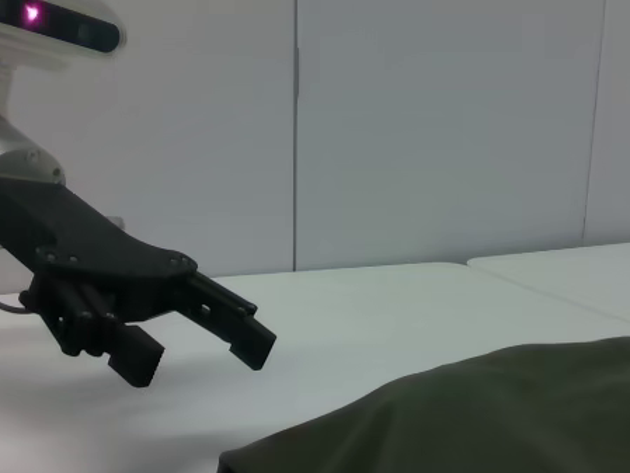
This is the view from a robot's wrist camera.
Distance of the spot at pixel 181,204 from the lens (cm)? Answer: It's roughly 82.9 centimetres from the lens.
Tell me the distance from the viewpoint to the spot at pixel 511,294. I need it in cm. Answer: Roughly 80.0 centimetres from the viewpoint.
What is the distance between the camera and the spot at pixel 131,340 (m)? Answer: Maybe 0.412 metres.
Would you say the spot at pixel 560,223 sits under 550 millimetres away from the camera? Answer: no
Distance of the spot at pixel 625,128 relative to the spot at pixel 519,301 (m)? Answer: Around 0.372 metres.
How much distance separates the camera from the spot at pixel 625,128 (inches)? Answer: The camera is 40.7 inches from the spot at pixel 625,128.
